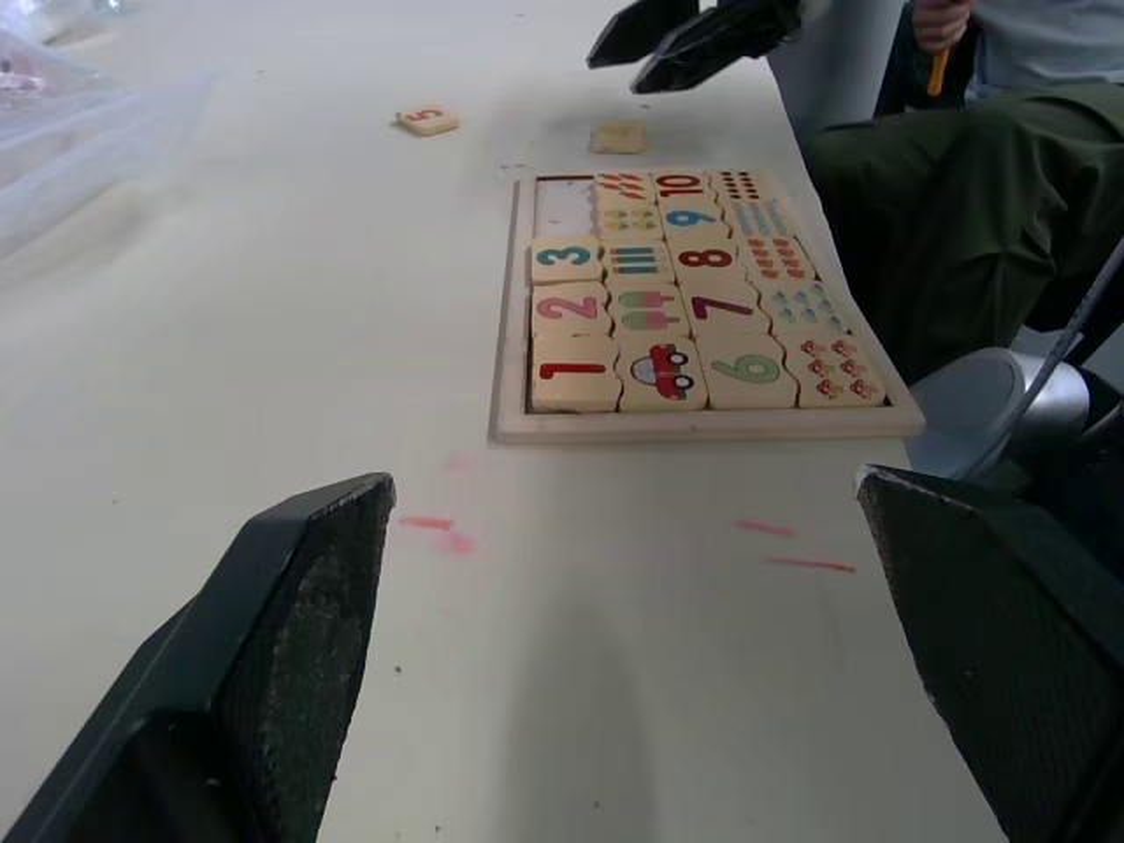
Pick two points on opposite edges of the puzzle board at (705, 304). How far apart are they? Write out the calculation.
Physical span: about 13.0 cm
Edge pixels: (504, 307), (852, 302)
Span in pixels = sqrt((852 - 504)^2 + (307 - 302)^2) = 348 px
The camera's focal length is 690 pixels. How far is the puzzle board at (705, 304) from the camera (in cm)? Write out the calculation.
Depth = focal length * physical span / span in pixels = 690 * 13.0 / 348 = 25.8 cm
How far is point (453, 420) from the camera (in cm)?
21.4
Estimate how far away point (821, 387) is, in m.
0.217
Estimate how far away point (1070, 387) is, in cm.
38.3
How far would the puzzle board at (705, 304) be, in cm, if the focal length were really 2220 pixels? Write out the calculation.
Depth = focal length * physical span / span in pixels = 2220 * 13.0 / 348 = 82.9 cm
